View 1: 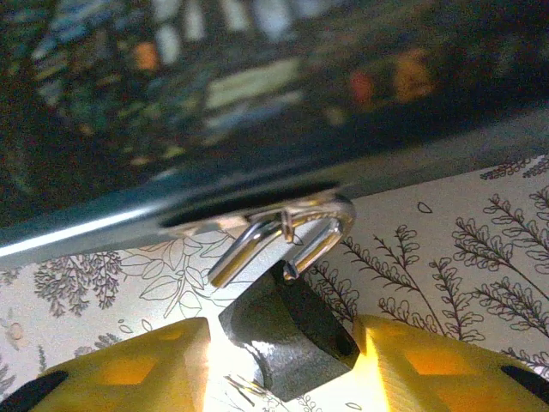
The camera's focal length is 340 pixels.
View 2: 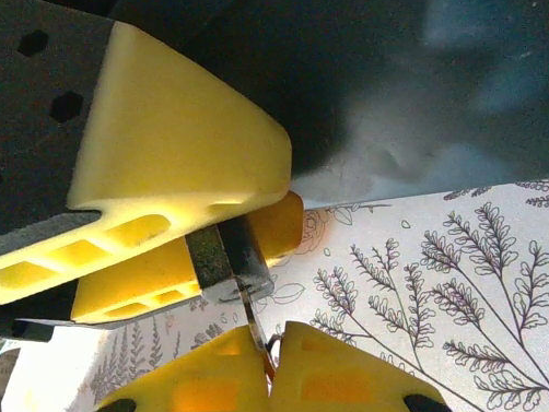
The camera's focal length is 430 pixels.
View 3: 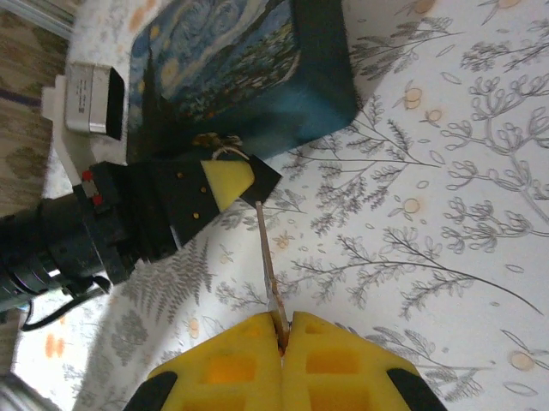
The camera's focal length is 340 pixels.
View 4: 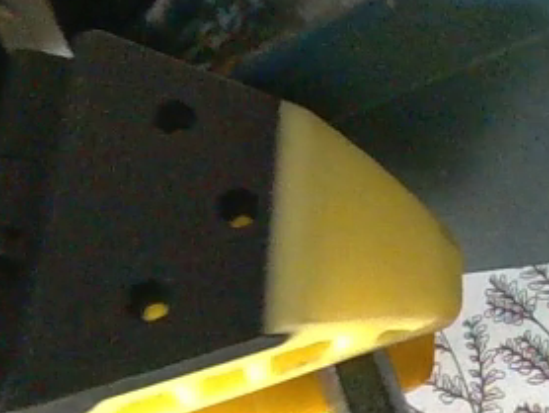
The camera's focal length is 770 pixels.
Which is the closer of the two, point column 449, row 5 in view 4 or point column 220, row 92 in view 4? Point column 449, row 5 in view 4
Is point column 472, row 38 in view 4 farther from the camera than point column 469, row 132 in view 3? Nope
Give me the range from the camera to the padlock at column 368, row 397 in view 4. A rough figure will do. 5 in
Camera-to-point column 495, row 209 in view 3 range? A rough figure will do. 7 in
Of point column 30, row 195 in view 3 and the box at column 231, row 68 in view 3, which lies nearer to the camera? The box at column 231, row 68 in view 3
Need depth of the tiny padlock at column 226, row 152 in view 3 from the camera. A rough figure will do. 9 in
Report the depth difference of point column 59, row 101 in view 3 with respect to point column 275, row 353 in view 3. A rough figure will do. 5 in
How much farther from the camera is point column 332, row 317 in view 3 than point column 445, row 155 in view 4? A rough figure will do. 4 in
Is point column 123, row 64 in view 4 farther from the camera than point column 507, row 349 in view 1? Yep
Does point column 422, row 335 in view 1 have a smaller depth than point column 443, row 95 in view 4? Yep
